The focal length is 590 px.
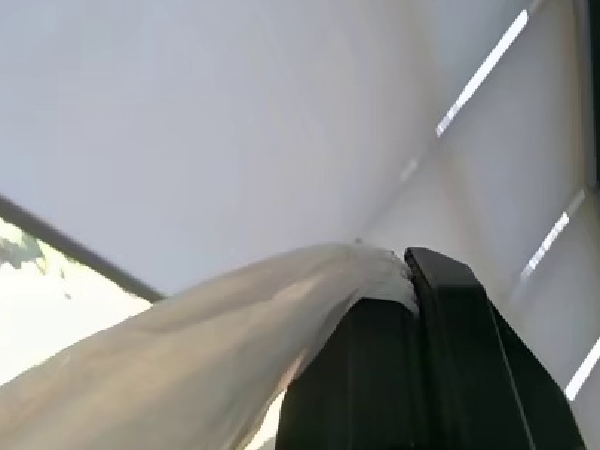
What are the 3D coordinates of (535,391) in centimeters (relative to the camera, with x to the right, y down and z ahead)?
(2.6, 1.9, 6.4)

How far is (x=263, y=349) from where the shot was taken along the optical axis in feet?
0.249

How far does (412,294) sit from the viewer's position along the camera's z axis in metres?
0.078

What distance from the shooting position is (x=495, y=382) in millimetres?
64

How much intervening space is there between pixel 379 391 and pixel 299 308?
0.65 inches

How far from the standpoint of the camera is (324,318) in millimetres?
77

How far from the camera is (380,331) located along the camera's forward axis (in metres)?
0.072

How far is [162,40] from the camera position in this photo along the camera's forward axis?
2.653ft

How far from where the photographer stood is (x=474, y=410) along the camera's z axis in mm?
60

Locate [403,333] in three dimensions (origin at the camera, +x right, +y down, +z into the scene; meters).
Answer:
(0.013, 0.014, 0.073)

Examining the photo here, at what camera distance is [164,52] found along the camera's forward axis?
32.06 inches

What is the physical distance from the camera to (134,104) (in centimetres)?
81.9

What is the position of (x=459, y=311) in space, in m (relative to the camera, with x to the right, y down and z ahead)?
(0.020, 0.011, 0.072)
